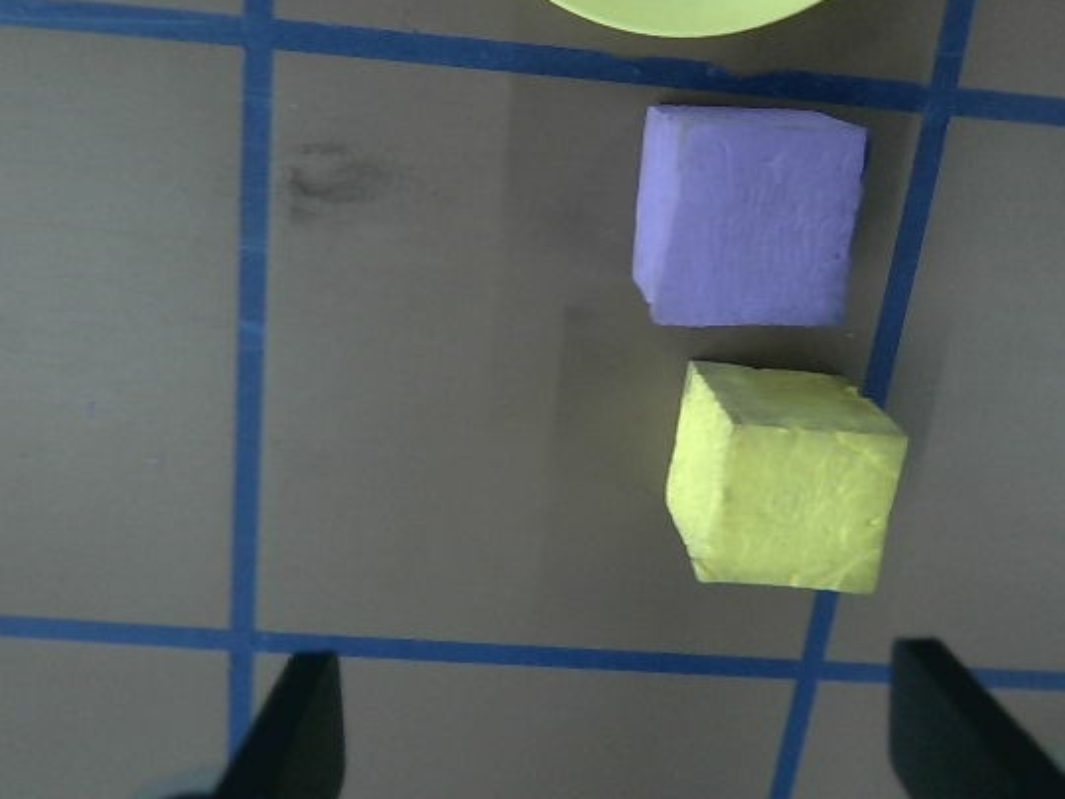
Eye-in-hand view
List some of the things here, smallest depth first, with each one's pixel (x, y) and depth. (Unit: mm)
purple cube: [746, 216]; 271 mm
yellow cube: [780, 478]; 295 mm

